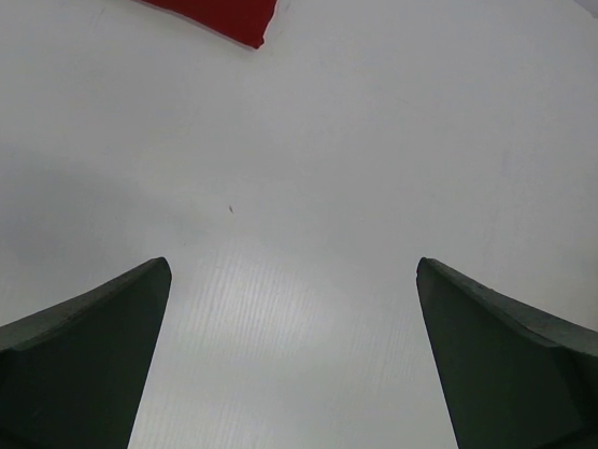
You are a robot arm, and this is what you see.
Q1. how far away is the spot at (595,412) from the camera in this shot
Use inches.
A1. The distance from the camera to the spot at (595,412) is 2.4 in.

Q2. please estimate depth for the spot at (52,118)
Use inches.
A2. In this image, the depth of the spot at (52,118) is roughly 12.7 in.

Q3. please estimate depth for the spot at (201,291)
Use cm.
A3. The depth of the spot at (201,291) is 36.3 cm.

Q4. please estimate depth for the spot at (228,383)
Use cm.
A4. The spot at (228,383) appears at a camera distance of 36.9 cm.

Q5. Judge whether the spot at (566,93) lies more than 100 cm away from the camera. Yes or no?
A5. No

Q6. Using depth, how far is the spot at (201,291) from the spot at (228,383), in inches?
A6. The spot at (201,291) and the spot at (228,383) are 3.4 in apart.

